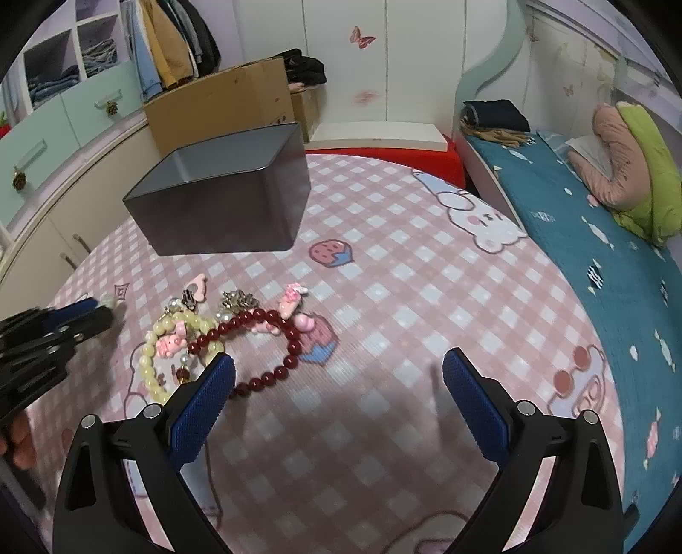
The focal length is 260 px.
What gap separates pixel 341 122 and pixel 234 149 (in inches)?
51.88

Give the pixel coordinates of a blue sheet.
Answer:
(597, 239)

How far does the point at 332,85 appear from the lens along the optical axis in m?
1.109

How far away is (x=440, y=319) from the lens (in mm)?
146

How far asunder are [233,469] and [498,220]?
0.264 m

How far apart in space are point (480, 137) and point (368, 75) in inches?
25.47

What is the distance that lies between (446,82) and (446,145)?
42.9 cm

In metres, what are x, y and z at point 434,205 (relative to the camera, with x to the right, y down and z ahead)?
(0.086, -0.069, 0.214)

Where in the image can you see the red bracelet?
(273, 337)

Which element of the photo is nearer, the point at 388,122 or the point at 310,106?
the point at 310,106

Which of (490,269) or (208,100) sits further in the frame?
(208,100)

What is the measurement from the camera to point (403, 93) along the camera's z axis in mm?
1104

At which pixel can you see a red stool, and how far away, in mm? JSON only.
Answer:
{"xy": [443, 162], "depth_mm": 1047}

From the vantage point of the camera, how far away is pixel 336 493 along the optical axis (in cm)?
9.4

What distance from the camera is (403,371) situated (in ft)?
0.428

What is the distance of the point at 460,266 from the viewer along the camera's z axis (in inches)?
6.66

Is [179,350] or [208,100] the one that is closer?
[179,350]

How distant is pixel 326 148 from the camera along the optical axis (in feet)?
3.645

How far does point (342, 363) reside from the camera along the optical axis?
0.449 feet

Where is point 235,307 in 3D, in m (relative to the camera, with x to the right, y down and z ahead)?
(-0.063, 0.015, 0.157)
